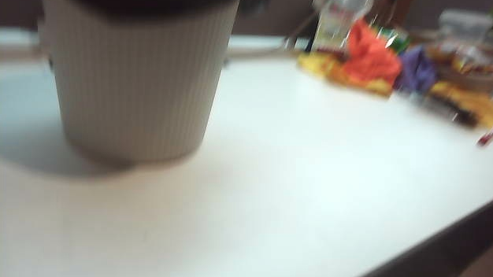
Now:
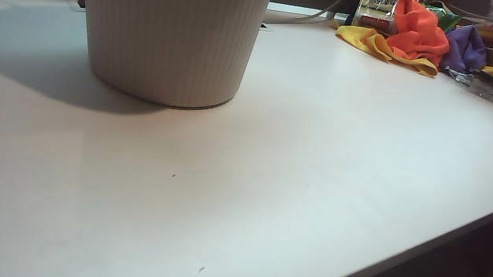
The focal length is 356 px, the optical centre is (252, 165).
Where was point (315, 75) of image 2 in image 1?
[276, 111]
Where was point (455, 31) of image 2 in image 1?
[406, 53]
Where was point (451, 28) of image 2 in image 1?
[402, 50]
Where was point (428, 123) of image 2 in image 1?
[380, 149]
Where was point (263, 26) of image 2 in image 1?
[227, 63]
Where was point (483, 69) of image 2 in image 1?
[434, 87]
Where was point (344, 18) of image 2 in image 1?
[304, 45]
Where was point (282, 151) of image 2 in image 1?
[244, 197]
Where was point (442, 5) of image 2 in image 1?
[394, 26]
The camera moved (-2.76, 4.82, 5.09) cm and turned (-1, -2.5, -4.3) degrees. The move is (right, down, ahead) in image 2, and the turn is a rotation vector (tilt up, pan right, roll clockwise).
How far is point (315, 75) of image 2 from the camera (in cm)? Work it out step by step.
Same point in image 1: (276, 111)
Lens distortion: small
Without the rotation = (276, 111) rotated by (1, 2.5, 4.3) degrees = (296, 107)
Shift in y = 107 - 75 = 32 px
Pixels from centre = 107 - 165 = -58 px
Depth = (focal length * move down - pixels from centre * move ahead) / shift = (356 * 4.82 - (-58) * 5.09) / 32 = (1715.92 - (-295.22)) / 32 = 2011.14 / 32 = 62.8 cm
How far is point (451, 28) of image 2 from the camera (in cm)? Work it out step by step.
Same point in image 1: (402, 50)
Lens distortion: small
Without the rotation = (402, 50) rotated by (1, 2.5, 4.3) degrees = (430, 53)
Shift in y = 53 - 28 = 25 px
Pixels from centre = 53 - 165 = -112 px
Depth = (focal length * move down - pixels from centre * move ahead) / shift = (356 * 4.82 - (-112) * 5.09) / 25 = (1715.92 - (-570.08)) / 25 = 2286 / 25 = 91.4 cm
